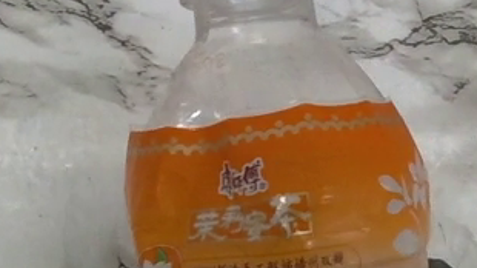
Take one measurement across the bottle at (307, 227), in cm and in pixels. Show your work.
Actual size ≈ 5.7 cm
Edge pixels: (134, 234), (428, 223)
Apparent size = √((428 − 134)² + (234 − 223)²) = 294 px
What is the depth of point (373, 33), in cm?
20.8
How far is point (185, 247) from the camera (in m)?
0.110
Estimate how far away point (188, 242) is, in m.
0.109
